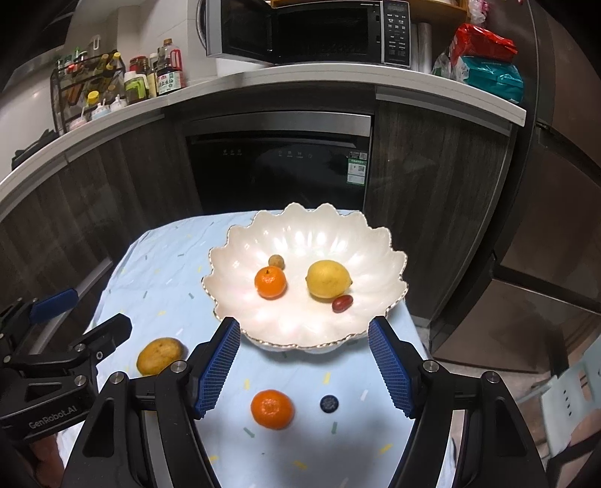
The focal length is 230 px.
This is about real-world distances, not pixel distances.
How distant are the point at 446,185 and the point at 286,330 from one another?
1.503 feet

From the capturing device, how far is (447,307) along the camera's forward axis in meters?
0.65

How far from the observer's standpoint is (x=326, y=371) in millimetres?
257

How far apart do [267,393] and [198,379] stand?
172 millimetres

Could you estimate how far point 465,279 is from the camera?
1.823 ft

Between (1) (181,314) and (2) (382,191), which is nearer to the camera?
(1) (181,314)

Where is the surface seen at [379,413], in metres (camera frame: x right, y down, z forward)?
(0.085, 0.174, 0.210)

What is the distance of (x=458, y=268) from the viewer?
557 millimetres

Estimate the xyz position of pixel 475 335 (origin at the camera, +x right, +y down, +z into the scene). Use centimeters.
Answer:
(51.8, 23.3, 53.1)

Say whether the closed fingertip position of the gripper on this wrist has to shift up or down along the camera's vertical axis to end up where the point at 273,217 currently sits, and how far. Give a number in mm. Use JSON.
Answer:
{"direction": "up", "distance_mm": 111}

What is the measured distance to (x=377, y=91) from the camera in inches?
14.52

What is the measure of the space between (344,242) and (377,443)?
31.5cm

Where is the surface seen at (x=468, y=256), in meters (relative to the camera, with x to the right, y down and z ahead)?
(0.448, -0.005, 0.518)

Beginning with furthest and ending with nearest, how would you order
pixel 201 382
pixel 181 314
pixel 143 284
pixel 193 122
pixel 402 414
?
1. pixel 193 122
2. pixel 143 284
3. pixel 181 314
4. pixel 402 414
5. pixel 201 382

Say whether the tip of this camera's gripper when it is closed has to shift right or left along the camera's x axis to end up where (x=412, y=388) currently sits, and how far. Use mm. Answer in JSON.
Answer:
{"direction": "right", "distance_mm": 37}

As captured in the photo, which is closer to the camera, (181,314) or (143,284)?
(181,314)

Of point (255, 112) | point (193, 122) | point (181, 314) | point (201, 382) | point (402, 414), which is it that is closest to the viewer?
point (201, 382)

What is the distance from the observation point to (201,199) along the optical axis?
2.563 feet

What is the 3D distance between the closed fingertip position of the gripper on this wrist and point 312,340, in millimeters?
164

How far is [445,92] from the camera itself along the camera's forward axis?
0.945ft

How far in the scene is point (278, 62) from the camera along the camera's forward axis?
53.9cm

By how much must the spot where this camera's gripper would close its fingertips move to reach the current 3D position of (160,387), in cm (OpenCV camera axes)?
(-5.1, 0.8, -6.9)

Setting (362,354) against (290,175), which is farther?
(290,175)

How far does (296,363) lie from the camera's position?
0.27 m

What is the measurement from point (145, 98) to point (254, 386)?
39.38 inches

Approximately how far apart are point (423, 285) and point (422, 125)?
18.32 inches

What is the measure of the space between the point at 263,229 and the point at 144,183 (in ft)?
1.63
